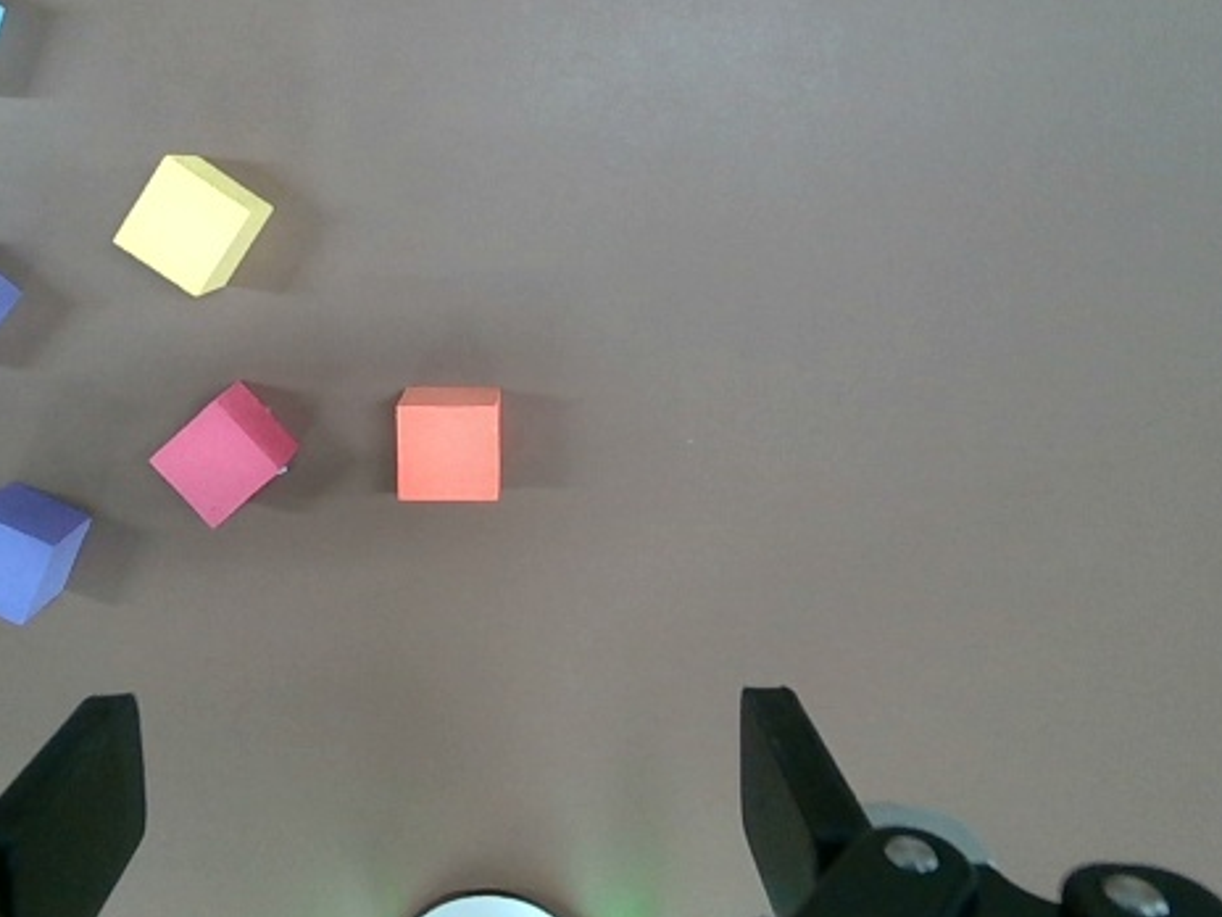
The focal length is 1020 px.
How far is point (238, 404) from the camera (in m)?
0.647
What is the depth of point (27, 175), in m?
0.662
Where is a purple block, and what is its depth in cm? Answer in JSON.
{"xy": [19, 533], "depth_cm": 63.7}
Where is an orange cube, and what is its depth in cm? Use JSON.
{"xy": [446, 425], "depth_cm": 62.4}
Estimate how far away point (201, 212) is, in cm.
60.3
